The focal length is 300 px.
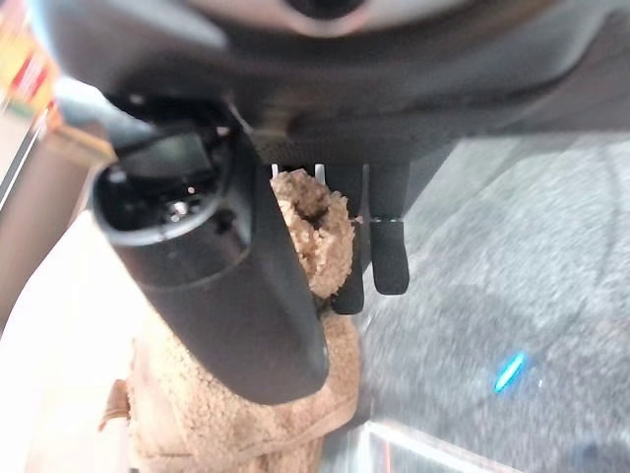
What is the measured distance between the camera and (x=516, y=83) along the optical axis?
0.049 meters

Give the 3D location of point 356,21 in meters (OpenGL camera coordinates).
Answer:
(0.006, 0.031, -0.041)

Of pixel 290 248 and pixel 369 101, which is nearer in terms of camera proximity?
pixel 369 101

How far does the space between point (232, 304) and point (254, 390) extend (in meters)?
0.037

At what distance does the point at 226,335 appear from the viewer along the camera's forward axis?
0.230ft

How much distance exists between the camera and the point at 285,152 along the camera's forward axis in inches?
3.27

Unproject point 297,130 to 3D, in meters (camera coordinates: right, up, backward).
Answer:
(-0.003, 0.024, -0.062)

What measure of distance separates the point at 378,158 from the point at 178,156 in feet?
0.191

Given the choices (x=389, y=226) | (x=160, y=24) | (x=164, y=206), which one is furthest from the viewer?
(x=389, y=226)

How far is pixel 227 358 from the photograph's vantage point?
75mm

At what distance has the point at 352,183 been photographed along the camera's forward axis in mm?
123

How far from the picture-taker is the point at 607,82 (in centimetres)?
14.0

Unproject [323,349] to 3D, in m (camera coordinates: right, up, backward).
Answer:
(0.003, -0.034, -0.096)

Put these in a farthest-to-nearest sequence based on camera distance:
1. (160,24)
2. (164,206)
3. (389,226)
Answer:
(389,226) > (164,206) > (160,24)

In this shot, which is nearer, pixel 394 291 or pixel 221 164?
pixel 221 164

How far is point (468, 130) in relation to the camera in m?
0.059

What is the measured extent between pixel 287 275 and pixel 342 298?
0.183 feet

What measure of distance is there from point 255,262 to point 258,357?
0.103 feet

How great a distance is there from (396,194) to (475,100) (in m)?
0.075

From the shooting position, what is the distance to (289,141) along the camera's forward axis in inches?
2.72

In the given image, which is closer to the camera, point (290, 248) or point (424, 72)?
point (424, 72)

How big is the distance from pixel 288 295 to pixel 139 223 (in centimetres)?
3.5

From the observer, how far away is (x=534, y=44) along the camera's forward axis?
1.66 inches
